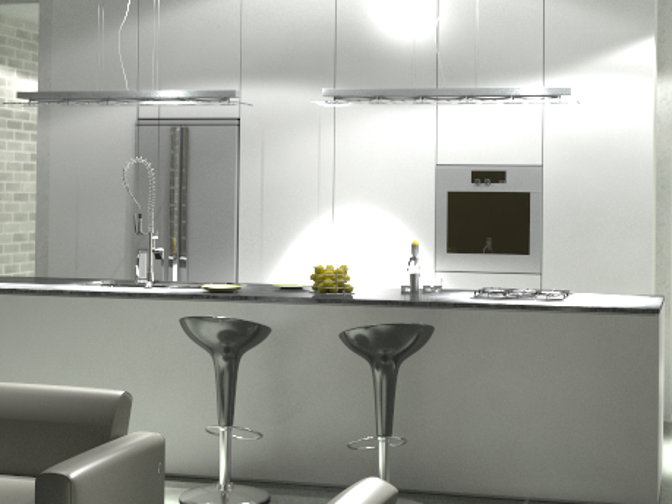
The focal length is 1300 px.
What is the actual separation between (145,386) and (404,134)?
258 cm

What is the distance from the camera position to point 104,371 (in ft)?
23.4

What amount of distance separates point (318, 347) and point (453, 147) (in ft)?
7.31

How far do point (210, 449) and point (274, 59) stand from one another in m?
2.98

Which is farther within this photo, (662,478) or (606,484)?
(662,478)

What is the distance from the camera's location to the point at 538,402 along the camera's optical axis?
21.3 ft

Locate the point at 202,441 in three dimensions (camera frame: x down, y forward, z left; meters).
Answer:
(1.00, 6.99, 0.70)

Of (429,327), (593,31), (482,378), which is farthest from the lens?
(593,31)

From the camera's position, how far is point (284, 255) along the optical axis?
8821 millimetres

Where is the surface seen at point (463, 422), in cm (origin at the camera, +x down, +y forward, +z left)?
(86, 660, -65)

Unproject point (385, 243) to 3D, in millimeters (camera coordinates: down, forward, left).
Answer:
(-56, 8626, -332)

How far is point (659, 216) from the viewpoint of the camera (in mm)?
8763

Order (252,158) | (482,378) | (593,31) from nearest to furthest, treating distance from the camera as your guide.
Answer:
1. (482,378)
2. (593,31)
3. (252,158)

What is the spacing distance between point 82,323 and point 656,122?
405cm

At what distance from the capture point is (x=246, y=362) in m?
6.91

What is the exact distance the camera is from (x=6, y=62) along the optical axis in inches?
396

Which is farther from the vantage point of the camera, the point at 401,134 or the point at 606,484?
the point at 401,134

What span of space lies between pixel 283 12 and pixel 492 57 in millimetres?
1475

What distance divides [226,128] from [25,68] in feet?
6.86

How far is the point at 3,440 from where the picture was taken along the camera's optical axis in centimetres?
536

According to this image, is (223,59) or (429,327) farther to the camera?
(223,59)

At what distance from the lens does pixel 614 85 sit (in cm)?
818

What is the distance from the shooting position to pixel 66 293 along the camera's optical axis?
7172 millimetres
